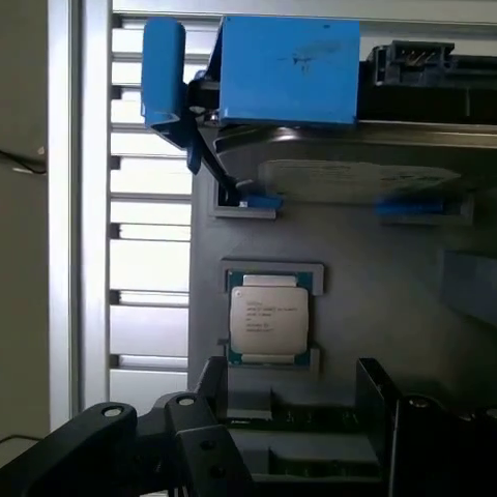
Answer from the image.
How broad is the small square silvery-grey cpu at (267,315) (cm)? Just about 4 centimeters.
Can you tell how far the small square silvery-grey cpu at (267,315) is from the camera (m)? I'd estimate 0.21 meters.
